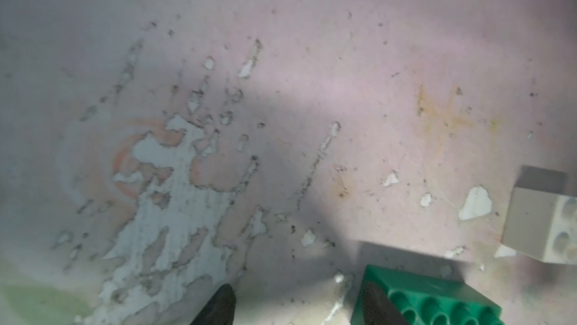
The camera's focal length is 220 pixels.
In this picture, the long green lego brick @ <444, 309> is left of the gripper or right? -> Measured against the claw, the long green lego brick @ <444, 309> lies right.
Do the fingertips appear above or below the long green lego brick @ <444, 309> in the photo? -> The fingertips appear above the long green lego brick @ <444, 309> in the photo.
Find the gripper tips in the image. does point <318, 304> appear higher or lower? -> In the image, point <318, 304> appears lower than the gripper tips.
